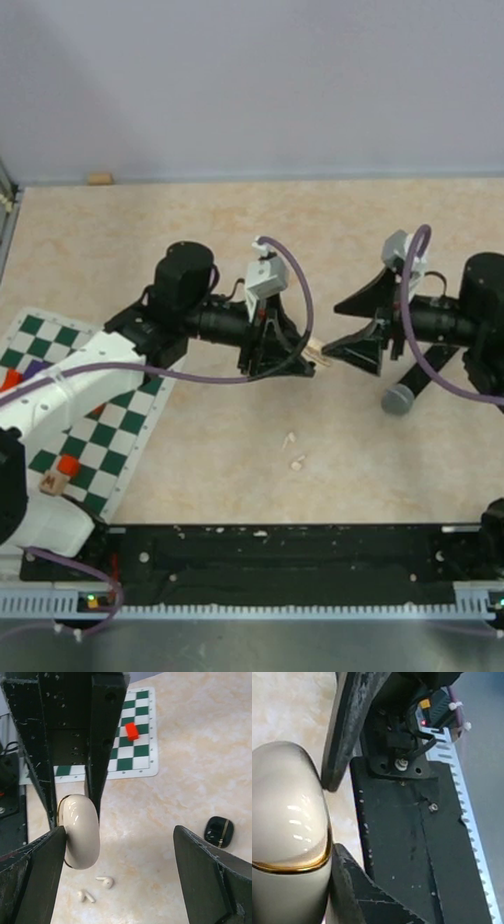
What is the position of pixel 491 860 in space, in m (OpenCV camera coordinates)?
(0.108, 0.062, 0.496)

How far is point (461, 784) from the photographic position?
0.53 m

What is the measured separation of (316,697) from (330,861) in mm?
395

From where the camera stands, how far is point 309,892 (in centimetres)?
10.9

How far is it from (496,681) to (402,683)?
0.22 m

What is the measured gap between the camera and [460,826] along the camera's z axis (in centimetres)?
49.6

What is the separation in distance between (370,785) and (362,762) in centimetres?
2.6

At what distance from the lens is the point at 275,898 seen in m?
0.11

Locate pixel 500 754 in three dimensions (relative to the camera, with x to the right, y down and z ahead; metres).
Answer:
(0.137, -0.050, 0.584)

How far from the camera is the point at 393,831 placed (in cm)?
45.6

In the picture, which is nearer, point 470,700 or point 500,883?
point 500,883

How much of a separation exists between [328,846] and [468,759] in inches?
17.91

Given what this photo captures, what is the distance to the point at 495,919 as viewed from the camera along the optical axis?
18.30 inches

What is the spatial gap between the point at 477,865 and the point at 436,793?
80mm

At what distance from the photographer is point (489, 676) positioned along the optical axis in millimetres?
652

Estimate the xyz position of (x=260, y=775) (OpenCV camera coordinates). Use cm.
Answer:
(-2.9, -0.6, 11.5)

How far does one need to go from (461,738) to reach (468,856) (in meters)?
0.15

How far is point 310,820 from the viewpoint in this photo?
111 millimetres

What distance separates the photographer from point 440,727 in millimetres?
558
